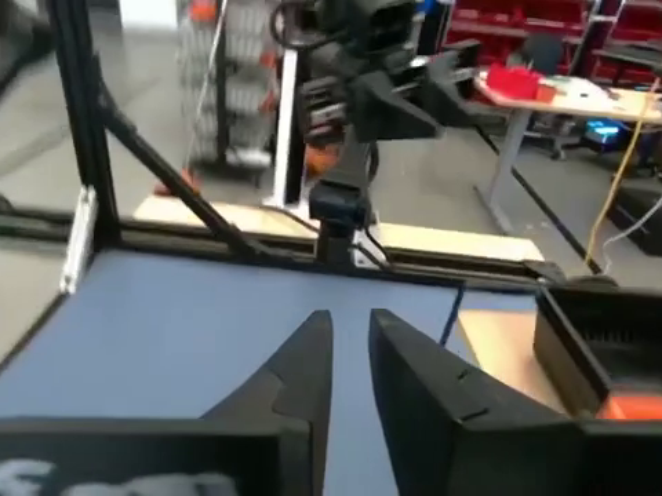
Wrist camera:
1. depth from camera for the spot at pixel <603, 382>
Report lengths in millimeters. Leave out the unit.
274
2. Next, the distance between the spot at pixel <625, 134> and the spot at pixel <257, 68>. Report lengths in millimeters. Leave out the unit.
2954
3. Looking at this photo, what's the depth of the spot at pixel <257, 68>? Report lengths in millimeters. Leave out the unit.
2789
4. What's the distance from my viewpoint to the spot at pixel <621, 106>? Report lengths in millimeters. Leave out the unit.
2242
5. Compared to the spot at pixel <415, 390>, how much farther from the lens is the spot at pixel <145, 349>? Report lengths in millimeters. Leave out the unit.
459
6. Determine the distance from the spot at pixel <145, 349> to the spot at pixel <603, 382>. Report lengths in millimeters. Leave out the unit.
470
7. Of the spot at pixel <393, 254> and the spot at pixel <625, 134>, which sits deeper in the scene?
spot at pixel <625, 134>
